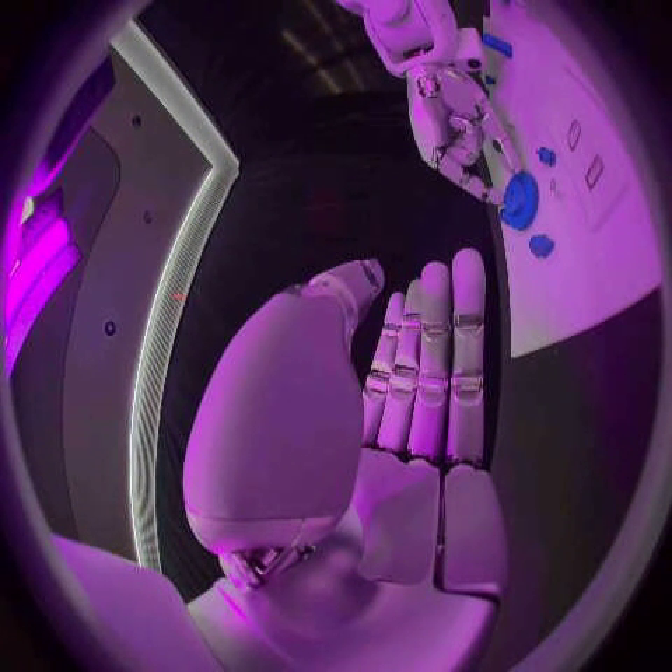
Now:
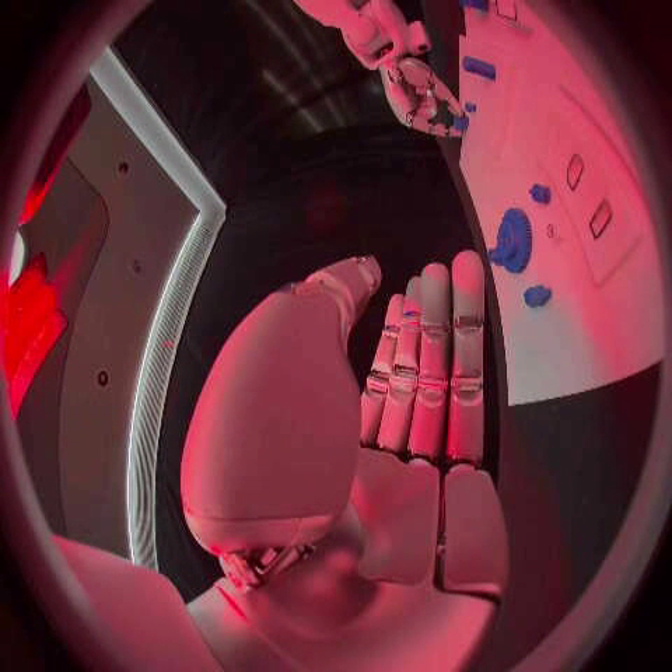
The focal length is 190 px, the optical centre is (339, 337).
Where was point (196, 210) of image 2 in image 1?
[209, 165]
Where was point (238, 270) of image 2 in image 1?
[250, 224]
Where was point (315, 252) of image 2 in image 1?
[329, 209]
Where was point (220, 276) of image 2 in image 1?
[231, 229]
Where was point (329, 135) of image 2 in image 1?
[348, 97]
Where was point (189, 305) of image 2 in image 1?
[199, 258]
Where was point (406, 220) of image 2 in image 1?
[421, 186]
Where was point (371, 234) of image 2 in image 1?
[386, 196]
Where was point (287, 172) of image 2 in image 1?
[303, 132]
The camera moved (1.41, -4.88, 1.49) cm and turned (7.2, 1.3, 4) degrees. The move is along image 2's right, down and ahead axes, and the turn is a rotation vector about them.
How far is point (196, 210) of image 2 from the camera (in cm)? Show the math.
In image 1: (209, 165)
Lens distortion: too large to triangulate
Depth: about 90.4 cm
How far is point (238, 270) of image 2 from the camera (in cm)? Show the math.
In image 1: (250, 224)
Lens distortion: too large to triangulate
Depth: about 88.3 cm
